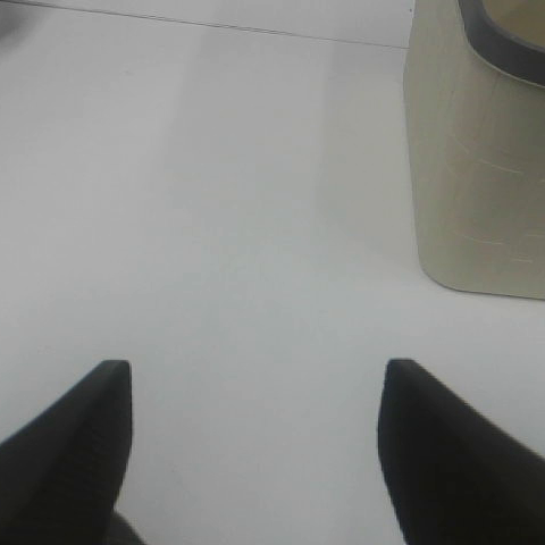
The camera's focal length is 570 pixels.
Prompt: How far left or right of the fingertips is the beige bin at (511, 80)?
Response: I'd say 13.8 centimetres to the right.

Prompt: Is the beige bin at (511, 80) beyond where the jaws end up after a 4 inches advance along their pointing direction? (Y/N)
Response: Y.

